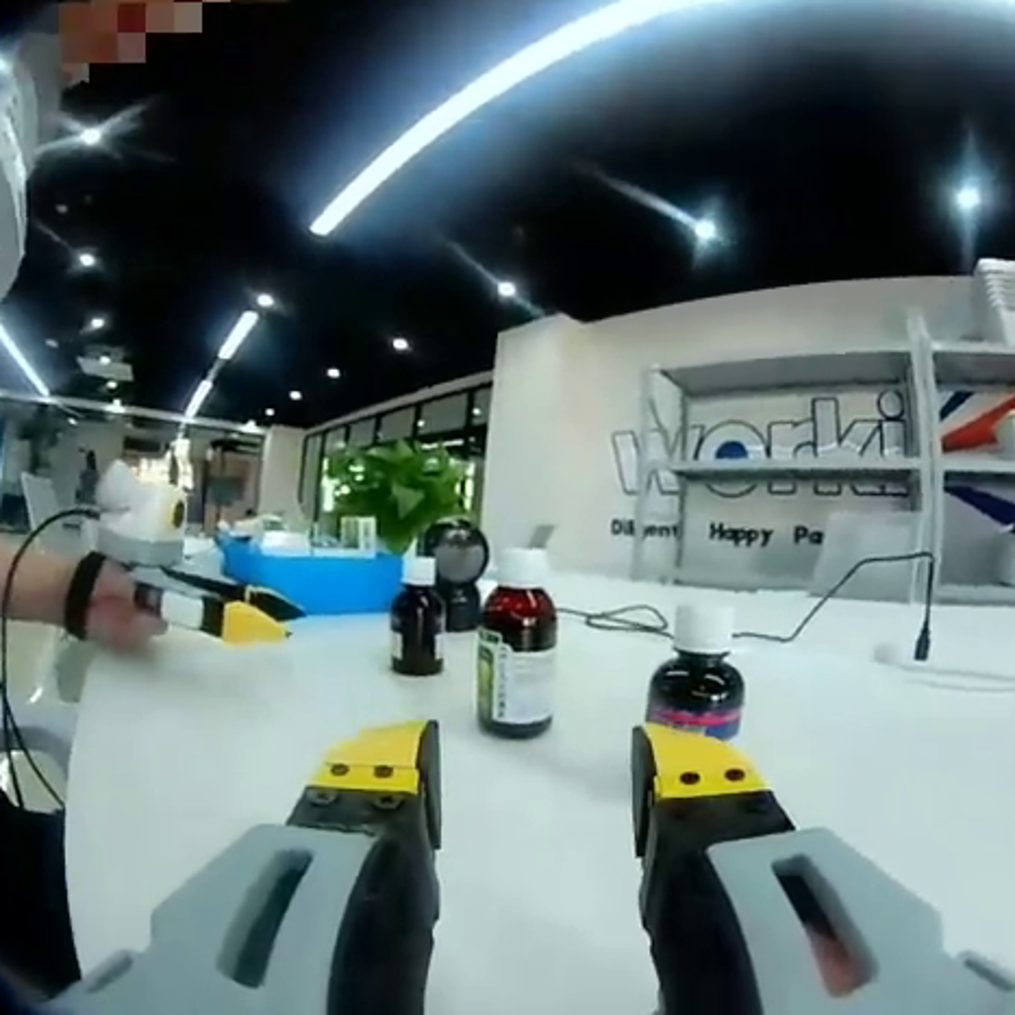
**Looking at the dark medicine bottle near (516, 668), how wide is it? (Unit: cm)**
4.5

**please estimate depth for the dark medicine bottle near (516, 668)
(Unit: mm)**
255

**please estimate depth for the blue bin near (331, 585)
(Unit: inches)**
21.4

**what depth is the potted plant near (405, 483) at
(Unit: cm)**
88.6

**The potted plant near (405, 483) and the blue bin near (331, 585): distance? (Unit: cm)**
37.3

